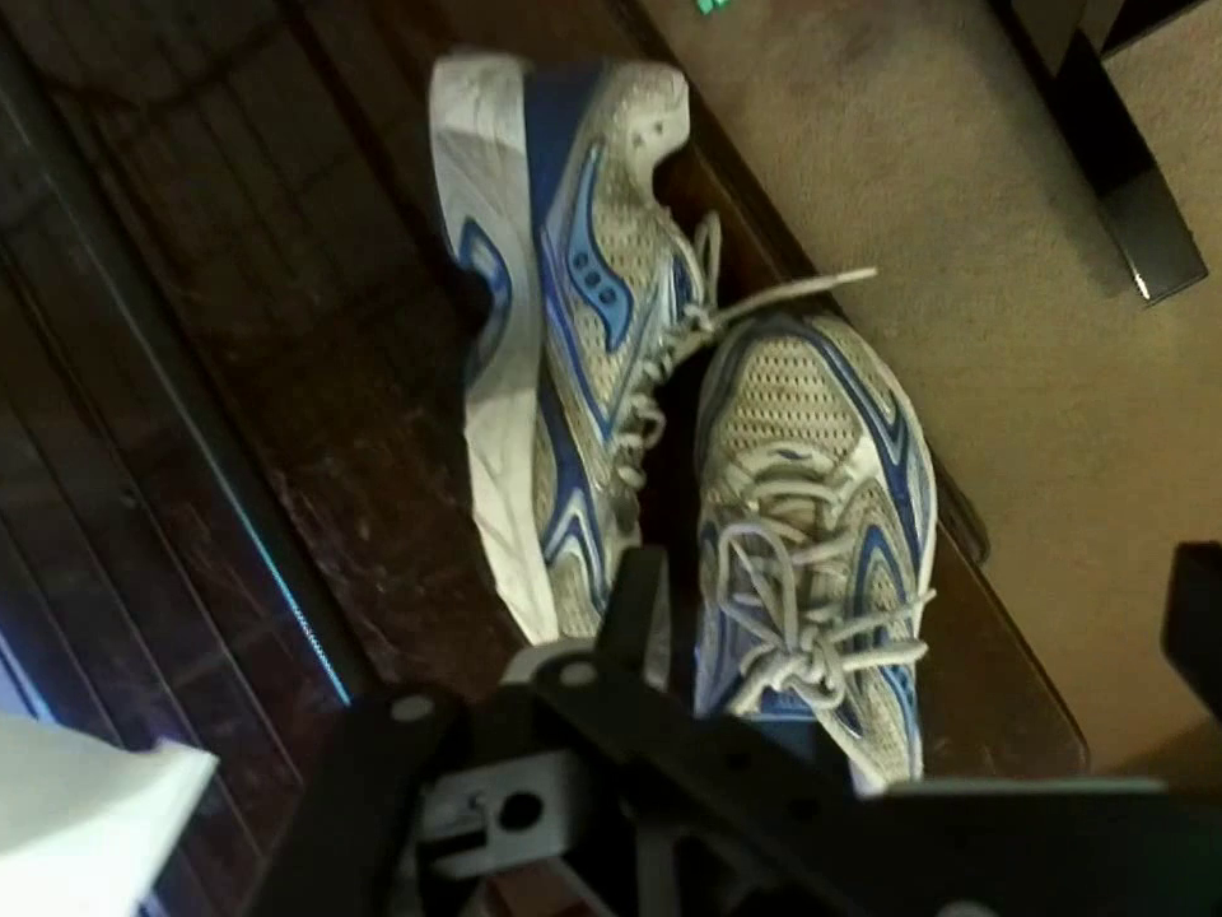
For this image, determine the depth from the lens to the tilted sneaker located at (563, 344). About 15.4 inches
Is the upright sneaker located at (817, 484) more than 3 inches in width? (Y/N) Y
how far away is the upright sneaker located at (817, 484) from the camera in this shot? About 15.4 inches
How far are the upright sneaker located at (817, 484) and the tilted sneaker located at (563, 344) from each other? About 4.8 inches
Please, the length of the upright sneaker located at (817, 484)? About 6.8 inches
